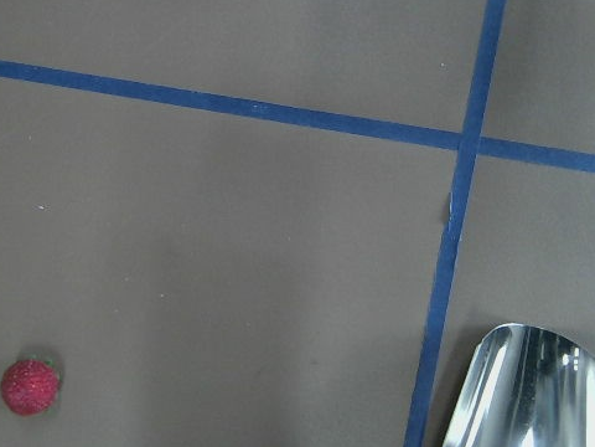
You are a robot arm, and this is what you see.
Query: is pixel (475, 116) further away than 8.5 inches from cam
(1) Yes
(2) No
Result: 1
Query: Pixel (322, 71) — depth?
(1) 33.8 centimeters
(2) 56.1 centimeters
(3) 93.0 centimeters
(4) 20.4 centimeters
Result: 1
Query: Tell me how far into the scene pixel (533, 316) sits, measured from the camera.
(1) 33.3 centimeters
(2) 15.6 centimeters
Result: 1
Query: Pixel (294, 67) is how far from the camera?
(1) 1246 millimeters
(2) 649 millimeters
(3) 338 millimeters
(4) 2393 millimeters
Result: 3
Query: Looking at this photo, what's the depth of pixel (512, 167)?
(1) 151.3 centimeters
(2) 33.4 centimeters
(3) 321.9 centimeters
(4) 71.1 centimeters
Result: 2
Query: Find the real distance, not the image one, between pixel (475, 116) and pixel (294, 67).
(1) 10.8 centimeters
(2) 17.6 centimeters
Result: 1
